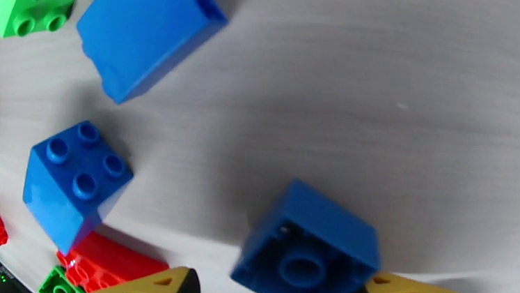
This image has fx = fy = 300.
<question>After applying np.flipud to the image, which would appear lower, the small blue studded plastic brick @ [310, 254] or the small blue lego @ [155, 12]? Return JSON.</question>
<answer>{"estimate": "the small blue lego"}</answer>
<question>When the small blue lego @ [155, 12] is pulled away from the small blue studded plastic brick @ [310, 254], which side of the small blue lego @ [155, 12] goes last, right or left? Return JSON.</question>
<answer>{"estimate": "right"}</answer>
<question>In a mirror-image copy of this photo, is the small blue lego @ [155, 12] to the right or left of the small blue studded plastic brick @ [310, 254]? Return JSON.</question>
<answer>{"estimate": "right"}</answer>
